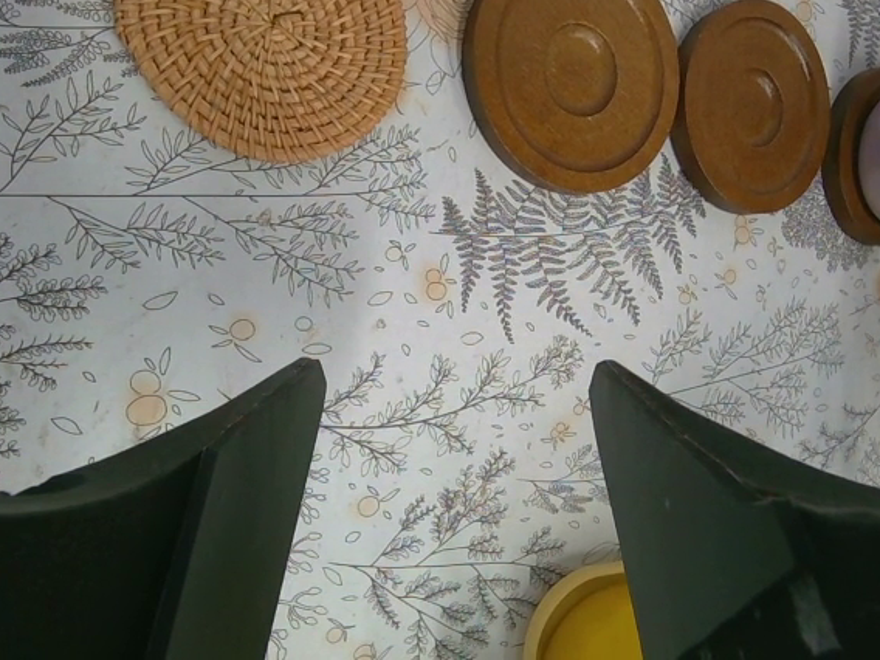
the woven coaster located at (x=261, y=24) L-R distance from jaws (inches):
2.7 left
the woven coaster located at (x=261, y=24) distance from lens (inches):
8.3
